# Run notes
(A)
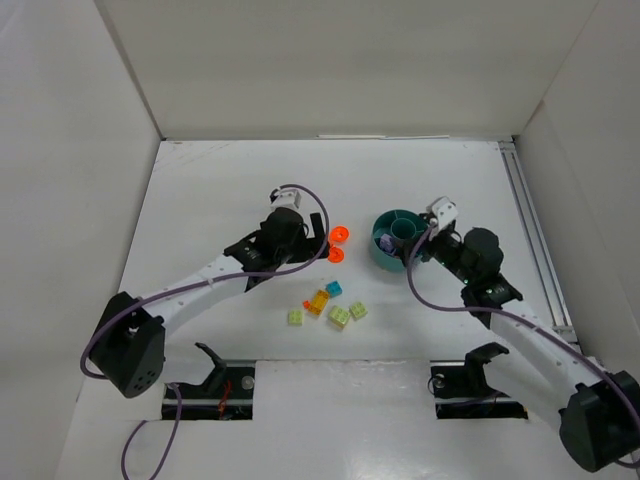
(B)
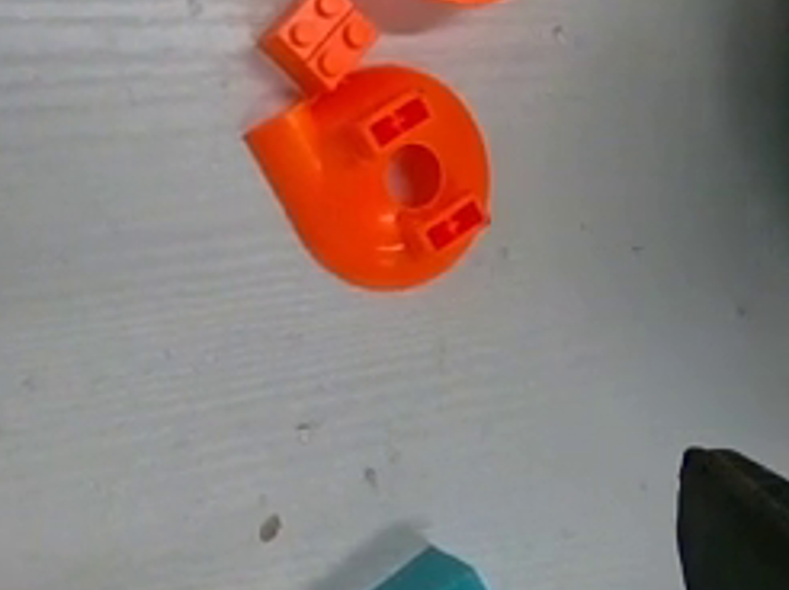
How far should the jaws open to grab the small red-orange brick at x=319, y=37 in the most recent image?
Roughly 1.8 centimeters.
